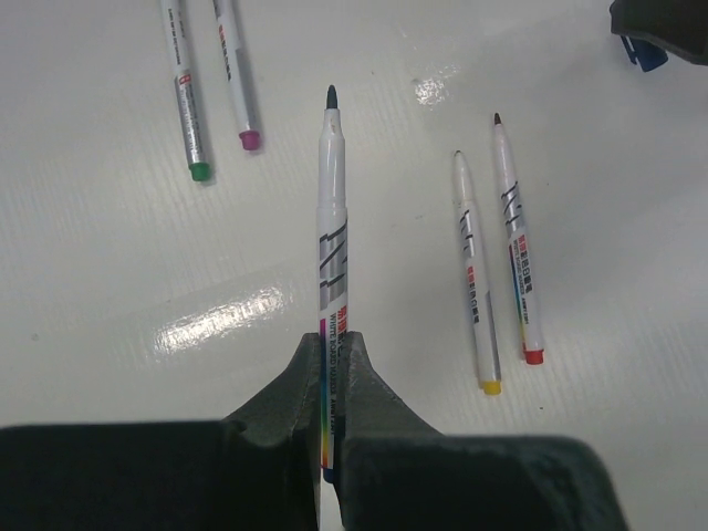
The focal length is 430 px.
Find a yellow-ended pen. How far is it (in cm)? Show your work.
Pixel: (476, 278)
Edges: (459, 150), (491, 395)
Span in pixels = sqrt((491 - 459)^2 + (395 - 150)^2) = 247 px
Real span ≈ 13.1 cm
Distance from the camera = focal length * real span / span in pixels = 430 * 13.1 / 247 = 22.8 cm
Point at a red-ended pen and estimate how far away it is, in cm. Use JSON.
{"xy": [517, 245], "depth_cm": 22.5}
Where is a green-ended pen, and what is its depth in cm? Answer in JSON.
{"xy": [190, 116], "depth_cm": 22.6}
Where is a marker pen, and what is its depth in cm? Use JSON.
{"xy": [330, 221], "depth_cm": 12.9}
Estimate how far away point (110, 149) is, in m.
0.233
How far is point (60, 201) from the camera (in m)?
0.233
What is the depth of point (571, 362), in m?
0.231
